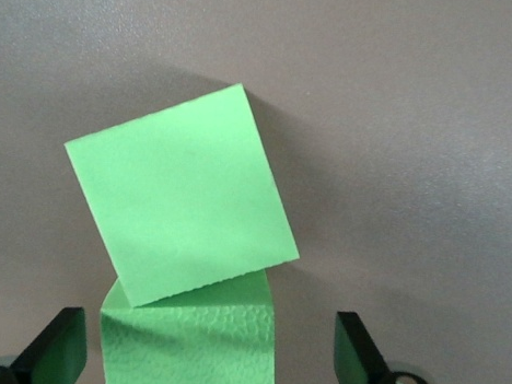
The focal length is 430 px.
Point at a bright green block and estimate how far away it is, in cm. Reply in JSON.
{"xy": [196, 364], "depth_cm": 14.3}
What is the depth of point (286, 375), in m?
0.211
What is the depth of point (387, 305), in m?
0.204
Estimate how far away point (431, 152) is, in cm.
19.3
